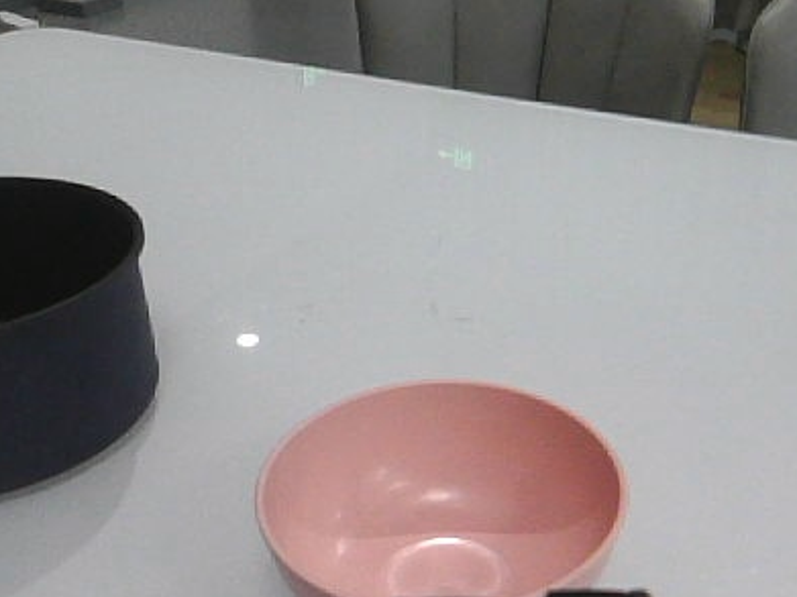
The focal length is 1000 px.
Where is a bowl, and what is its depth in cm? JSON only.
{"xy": [424, 490], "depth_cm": 41.7}
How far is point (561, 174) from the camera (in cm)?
77.0
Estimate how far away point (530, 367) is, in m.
0.54
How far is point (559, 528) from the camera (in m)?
0.39
